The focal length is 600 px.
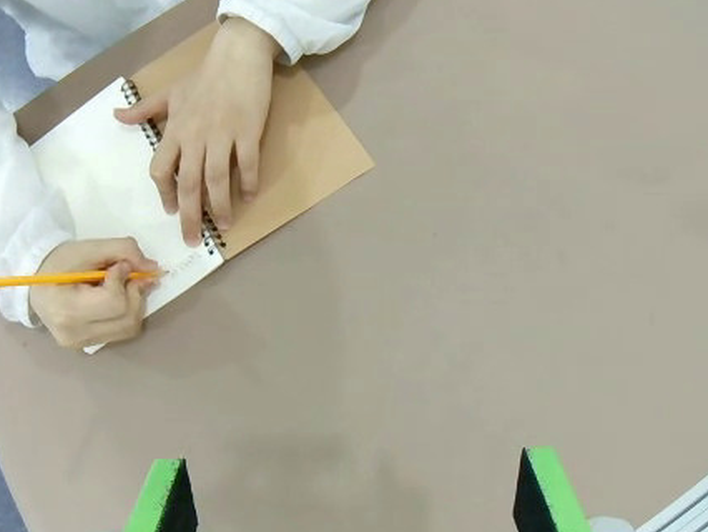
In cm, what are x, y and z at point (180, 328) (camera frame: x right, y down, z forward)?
(-13.6, 4.9, 45.9)

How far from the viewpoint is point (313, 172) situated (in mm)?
474

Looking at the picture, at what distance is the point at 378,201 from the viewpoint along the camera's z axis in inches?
18.26

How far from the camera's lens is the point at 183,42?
0.514m

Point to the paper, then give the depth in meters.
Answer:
(100, 180), 0.488 meters

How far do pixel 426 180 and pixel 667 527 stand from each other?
42.1cm

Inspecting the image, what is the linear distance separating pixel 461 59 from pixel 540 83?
0.070 meters

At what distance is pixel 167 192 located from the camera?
45.2 centimetres

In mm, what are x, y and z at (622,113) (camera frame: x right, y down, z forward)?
(225, -127, 460)

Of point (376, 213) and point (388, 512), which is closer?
point (388, 512)

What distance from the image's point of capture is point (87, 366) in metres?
0.461

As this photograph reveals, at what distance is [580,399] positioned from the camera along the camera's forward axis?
1.368 ft

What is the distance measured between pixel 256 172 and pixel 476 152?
17.2 cm

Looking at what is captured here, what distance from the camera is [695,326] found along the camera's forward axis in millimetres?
418

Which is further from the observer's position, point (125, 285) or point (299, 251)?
point (299, 251)

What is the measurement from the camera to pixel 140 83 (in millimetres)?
508

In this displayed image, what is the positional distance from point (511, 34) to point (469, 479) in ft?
1.198

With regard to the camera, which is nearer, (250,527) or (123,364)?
(250,527)
